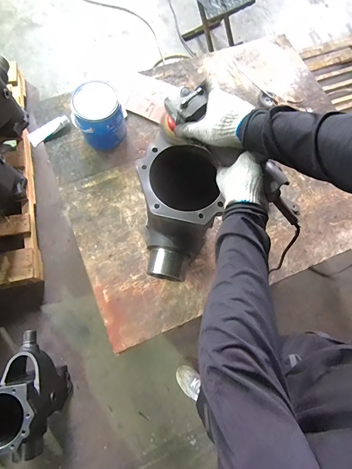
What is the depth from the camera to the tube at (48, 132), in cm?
99.1
